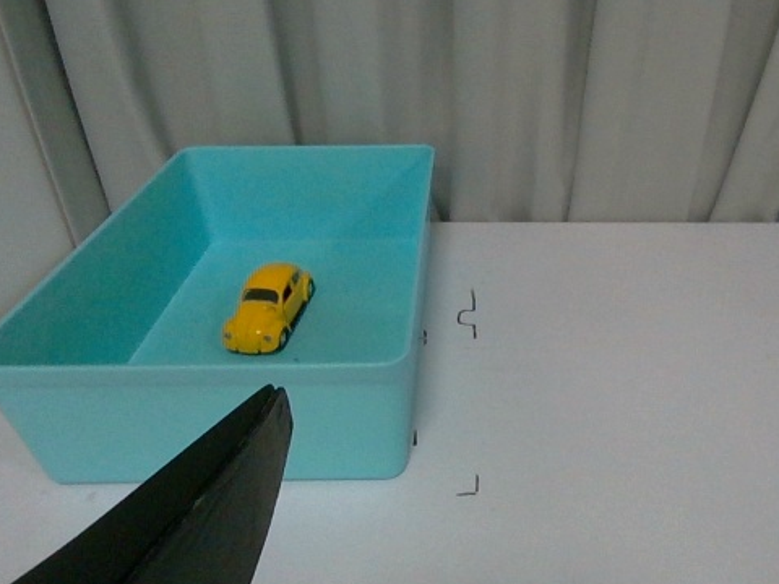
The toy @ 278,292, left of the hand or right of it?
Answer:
left
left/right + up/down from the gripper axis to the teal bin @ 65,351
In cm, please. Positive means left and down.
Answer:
(28.6, 20.1)
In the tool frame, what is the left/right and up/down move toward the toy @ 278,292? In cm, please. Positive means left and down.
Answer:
(16.2, 20.0)
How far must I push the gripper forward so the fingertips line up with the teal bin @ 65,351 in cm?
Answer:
26.2
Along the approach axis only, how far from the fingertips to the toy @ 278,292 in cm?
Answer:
33.2
